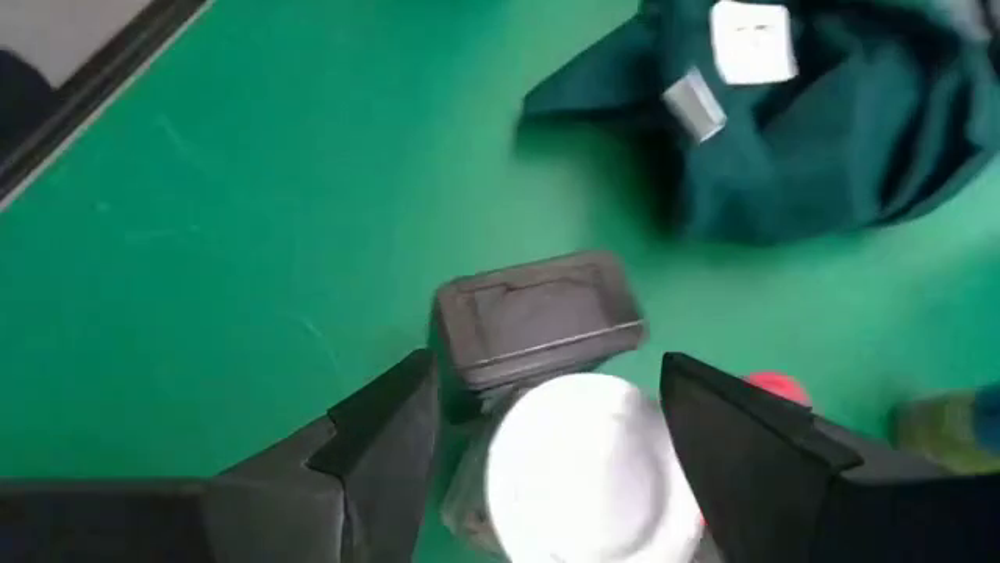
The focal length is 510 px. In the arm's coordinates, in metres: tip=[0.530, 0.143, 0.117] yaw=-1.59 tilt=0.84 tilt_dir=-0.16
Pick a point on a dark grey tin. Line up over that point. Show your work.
Dark grey tin: pixel (538, 319)
Going straight down, the gripper lands at: (557, 370)
Gap right in the picture ≈ 0.002 m
Gap up in the picture ≈ 0.022 m
Picture right, in the arm's axes = (cos(yaw), sin(yaw)) = (cos(-1.59), sin(-1.59)) = (-0.019, -1.000)
Picture up, in the arm's axes = (-sin(yaw), cos(yaw)) = (1.000, -0.019)
Move = gap right · picture right + gap up · picture up = 0.002 · (-0.019, -1.000) + 0.022 · (1.000, -0.019) = (0.022, -0.002) m
Target = tip + move = (0.530, 0.143) + (0.022, -0.002) = (0.552, 0.141) m
Distance to move = √(0.022² + (-0.002)²) = 0.022 m
Already lined up (within 0.02 m)? 0.022 ≥ 0.02, so no
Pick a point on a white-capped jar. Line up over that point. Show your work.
White-capped jar: pixel (586, 468)
Going straight down, the gripper lands at: (557, 370)
Gap right in the picture ≈ 0.005 m
Gap up in the picture ≈ -0.020 m
Picture right, in the arm's axes = (cos(yaw), sin(yaw)) = (cos(-1.59), sin(-1.59)) = (-0.019, -1.000)
Picture up, in the arm's axes = (-sin(yaw), cos(yaw)) = (1.000, -0.019)
Move = gap right · picture right + gap up · picture up = 0.005 · (-0.019, -1.000) + (-0.020) · (1.000, -0.019) = (-0.020, -0.005) m
Target = tip + move = (0.530, 0.143) + (-0.020, -0.005) = (0.510, 0.138) m
Distance to move = √((-0.020)² + (-0.005)²) = 0.021 m
Already lined up (within 0.02 m)? 0.021 ≥ 0.02, so no
